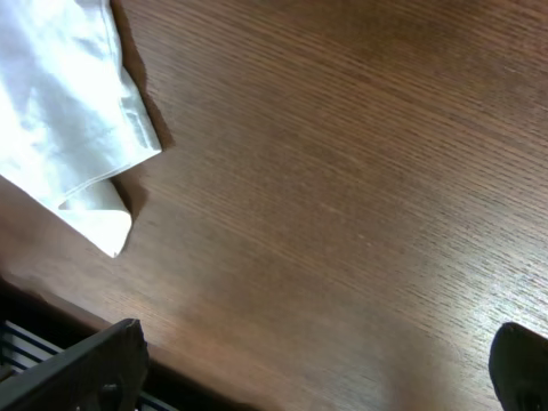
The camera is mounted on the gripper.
Q: Along the gripper's pointing direction, how far is the fingertip plane from the cloth near [54, 126] (cm)?
A: Roughly 14.5 cm.
Q: State the up/down offset of the cloth near [54, 126] from the gripper's pointing line in the gripper's own frame. I need it in cm.
A: Up by 2.3 cm.
Q: Work out how far left or right the cloth near [54, 126] is from the claw. I need it in cm.
A: Left by 15.8 cm.
